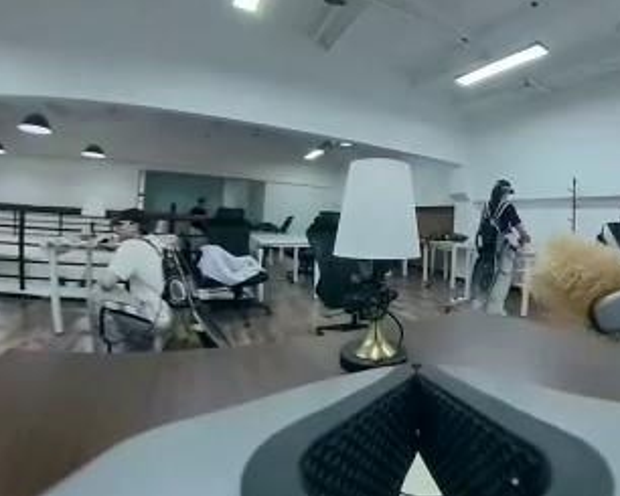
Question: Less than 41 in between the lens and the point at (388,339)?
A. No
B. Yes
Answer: B.

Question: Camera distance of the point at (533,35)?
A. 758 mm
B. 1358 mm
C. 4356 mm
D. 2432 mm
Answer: D.

